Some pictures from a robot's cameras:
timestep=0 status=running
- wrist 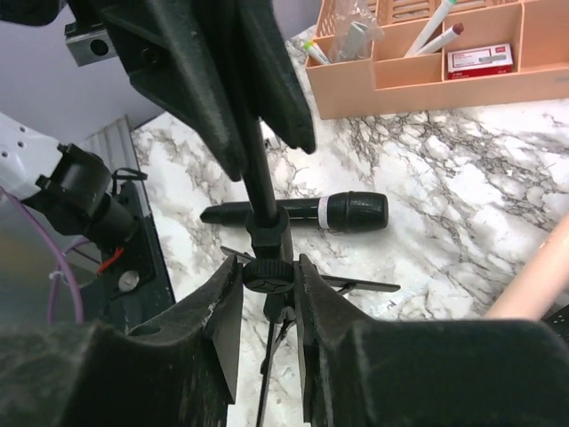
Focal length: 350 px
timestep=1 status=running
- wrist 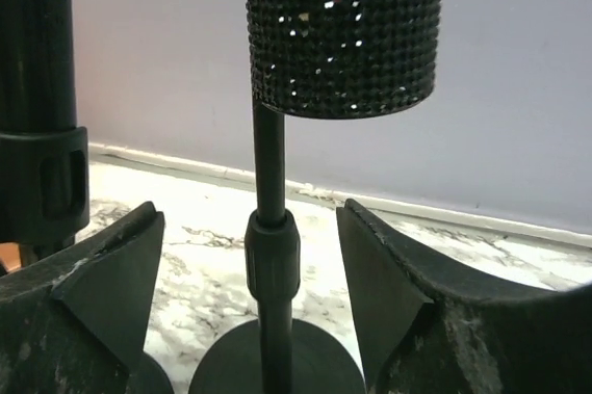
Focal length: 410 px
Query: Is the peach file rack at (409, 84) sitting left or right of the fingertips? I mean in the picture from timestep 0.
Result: Confirmed: right.
